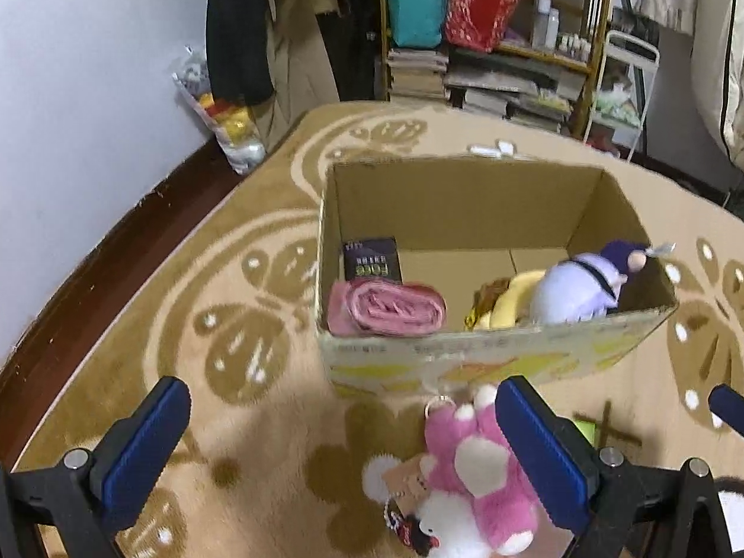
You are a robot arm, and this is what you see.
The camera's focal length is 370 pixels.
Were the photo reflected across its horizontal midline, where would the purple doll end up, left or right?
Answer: right
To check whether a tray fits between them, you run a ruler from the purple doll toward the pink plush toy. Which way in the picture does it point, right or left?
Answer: left
